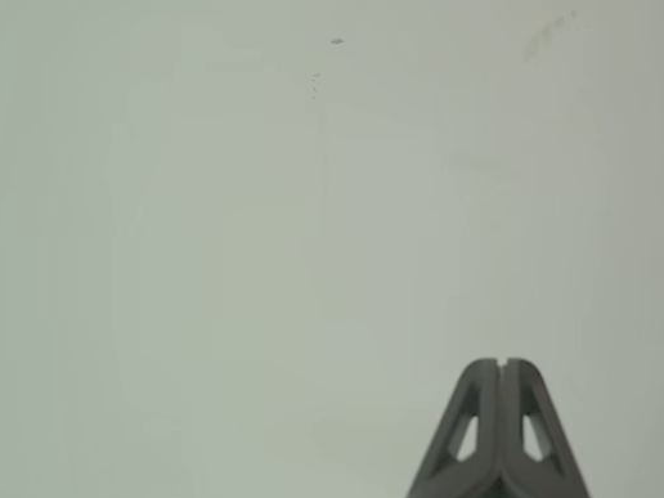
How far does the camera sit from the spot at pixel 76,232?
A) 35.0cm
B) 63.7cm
B
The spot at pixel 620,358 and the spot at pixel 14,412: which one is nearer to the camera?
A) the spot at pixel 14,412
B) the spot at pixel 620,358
B
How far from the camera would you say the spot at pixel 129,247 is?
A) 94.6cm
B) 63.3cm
B
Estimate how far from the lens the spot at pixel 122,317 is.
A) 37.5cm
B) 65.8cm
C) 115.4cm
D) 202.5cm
B
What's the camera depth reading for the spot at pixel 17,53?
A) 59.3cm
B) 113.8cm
A
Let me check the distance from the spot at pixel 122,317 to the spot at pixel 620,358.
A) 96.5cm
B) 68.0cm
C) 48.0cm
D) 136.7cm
C
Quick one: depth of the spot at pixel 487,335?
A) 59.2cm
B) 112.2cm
A
